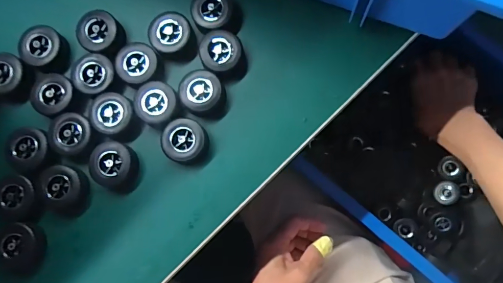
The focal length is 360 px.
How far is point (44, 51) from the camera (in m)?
0.304
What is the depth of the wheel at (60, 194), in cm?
30.1
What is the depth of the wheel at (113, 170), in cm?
30.3
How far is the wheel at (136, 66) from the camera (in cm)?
31.4
